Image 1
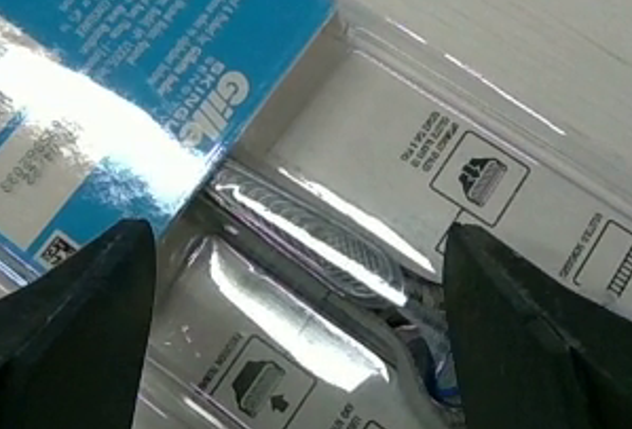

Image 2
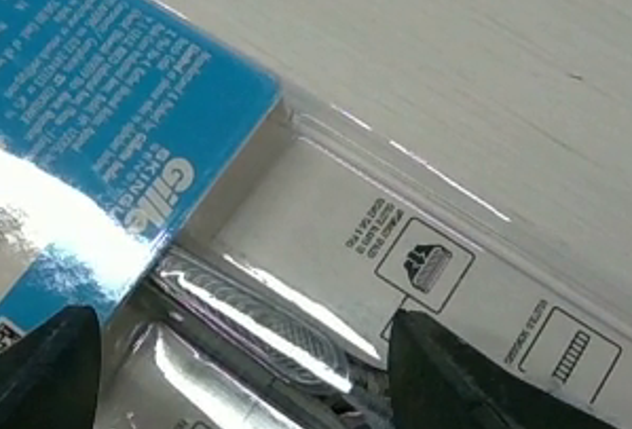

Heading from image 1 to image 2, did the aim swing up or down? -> up
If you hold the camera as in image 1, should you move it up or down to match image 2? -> up
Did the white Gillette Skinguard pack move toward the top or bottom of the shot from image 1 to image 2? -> bottom
